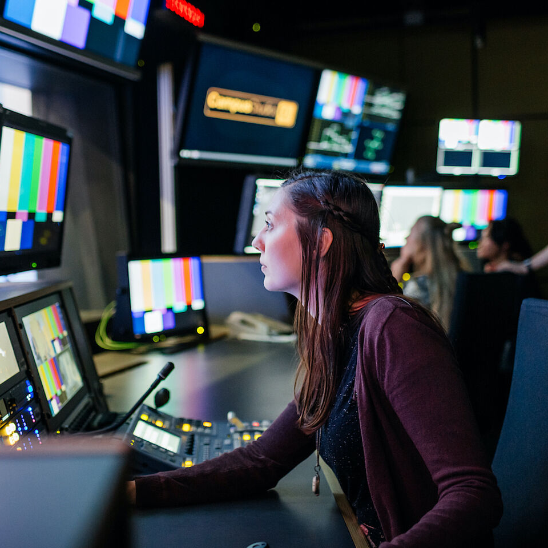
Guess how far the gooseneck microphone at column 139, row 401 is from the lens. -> Looks like 1487 millimeters.
